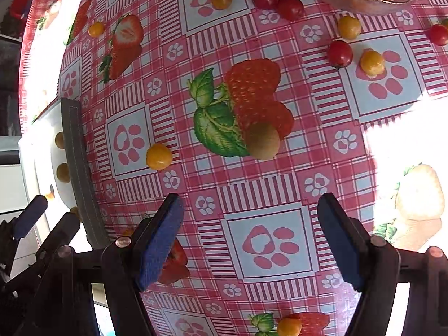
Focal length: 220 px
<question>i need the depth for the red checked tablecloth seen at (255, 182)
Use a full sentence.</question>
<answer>Seen from the camera, the red checked tablecloth seen at (255, 182) lies at a depth of 17.6cm.</answer>
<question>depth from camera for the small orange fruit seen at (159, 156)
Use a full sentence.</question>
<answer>The small orange fruit seen at (159, 156) lies at roughly 18.1cm from the camera.</answer>
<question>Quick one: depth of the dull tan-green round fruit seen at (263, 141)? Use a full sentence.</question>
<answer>The z-distance from the camera to the dull tan-green round fruit seen at (263, 141) is 15.5cm.</answer>
